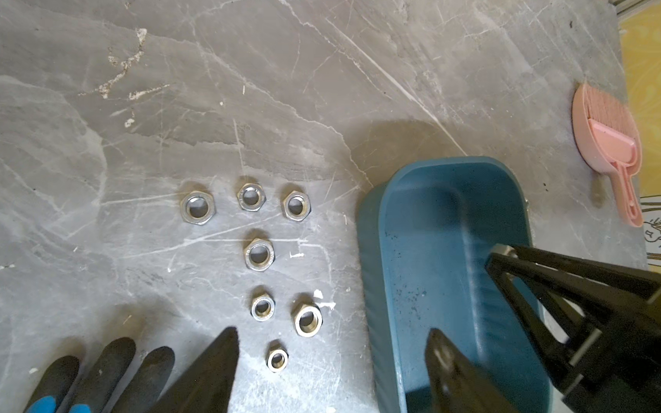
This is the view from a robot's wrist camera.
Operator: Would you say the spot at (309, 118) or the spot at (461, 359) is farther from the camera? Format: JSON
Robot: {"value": "spot at (309, 118)"}
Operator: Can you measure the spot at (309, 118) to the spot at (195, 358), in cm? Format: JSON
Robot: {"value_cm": 21.1}
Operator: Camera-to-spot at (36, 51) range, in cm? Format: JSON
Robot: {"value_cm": 17.5}
